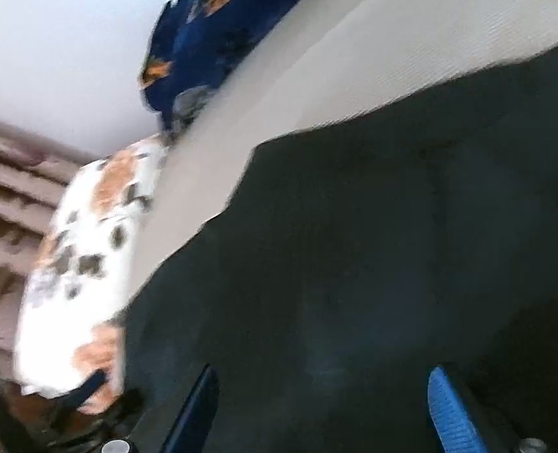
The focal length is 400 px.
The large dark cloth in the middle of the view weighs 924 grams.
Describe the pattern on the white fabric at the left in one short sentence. It has scattered orange and dark, grayish blotches that look like a floral print.
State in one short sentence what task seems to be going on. The gripper seems to be handling cloth items laid out on a pale surface, perhaps to fold or sort them.
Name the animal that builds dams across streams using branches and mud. The beaver
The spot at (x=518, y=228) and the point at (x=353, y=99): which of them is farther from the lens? The point at (x=353, y=99), by depth.
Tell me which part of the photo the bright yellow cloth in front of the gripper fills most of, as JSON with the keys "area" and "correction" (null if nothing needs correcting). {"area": "center and right", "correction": "The large cloth in front of the gripper is black or very dark, not bright yellow."}
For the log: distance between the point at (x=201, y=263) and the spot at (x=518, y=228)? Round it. Just about 25 cm.
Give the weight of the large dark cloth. 924 grams
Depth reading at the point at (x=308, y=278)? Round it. The camera is 20 cm from the point at (x=308, y=278).
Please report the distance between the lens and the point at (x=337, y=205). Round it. The point at (x=337, y=205) sits about 21 cm away.
